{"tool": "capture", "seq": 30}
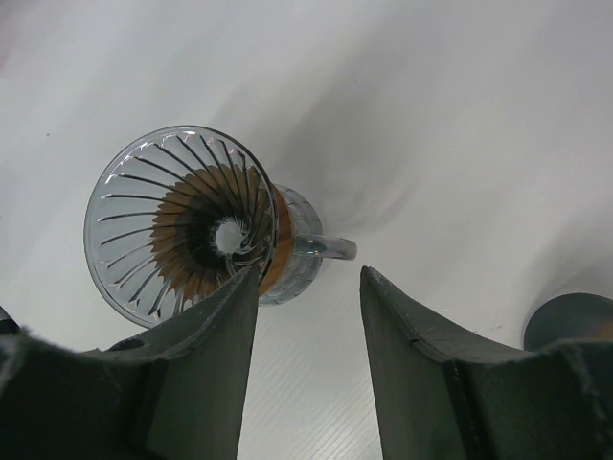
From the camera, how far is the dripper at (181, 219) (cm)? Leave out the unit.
25.2
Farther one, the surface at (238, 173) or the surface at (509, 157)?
surface at (509, 157)
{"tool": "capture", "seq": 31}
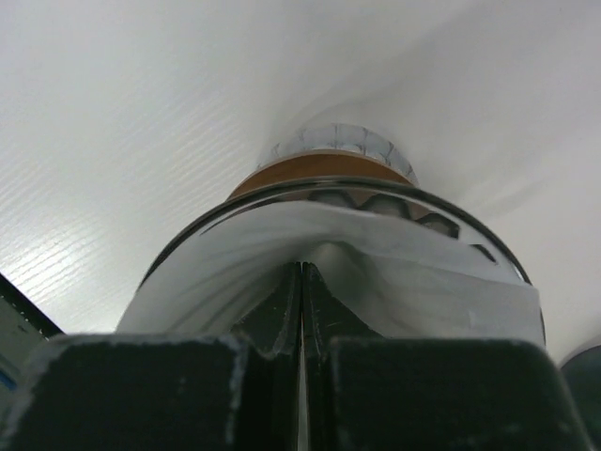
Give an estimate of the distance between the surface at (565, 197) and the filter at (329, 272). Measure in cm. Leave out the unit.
20.4
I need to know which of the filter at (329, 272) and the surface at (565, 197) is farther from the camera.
surface at (565, 197)
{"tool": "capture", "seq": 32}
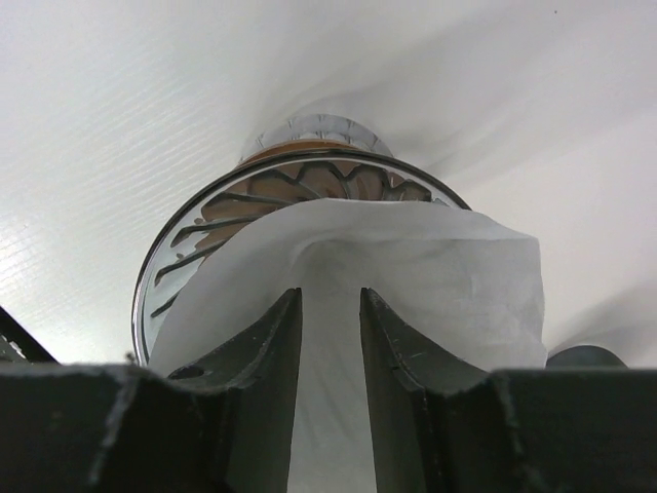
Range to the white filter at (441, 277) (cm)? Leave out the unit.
12.8
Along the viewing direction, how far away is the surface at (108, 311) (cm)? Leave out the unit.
28.0
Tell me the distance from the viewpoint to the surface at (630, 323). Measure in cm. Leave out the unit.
34.7
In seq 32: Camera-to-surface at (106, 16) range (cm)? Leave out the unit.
21.7
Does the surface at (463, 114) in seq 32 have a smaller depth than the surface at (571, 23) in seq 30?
yes
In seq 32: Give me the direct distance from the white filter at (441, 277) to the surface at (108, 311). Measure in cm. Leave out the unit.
24.8
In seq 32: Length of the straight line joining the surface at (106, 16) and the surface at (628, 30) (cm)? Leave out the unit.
31.5
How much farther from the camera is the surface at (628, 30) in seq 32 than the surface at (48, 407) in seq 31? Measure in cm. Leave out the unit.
22.3
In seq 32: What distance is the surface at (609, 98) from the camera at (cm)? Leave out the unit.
26.9
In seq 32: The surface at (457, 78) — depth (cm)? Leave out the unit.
25.2
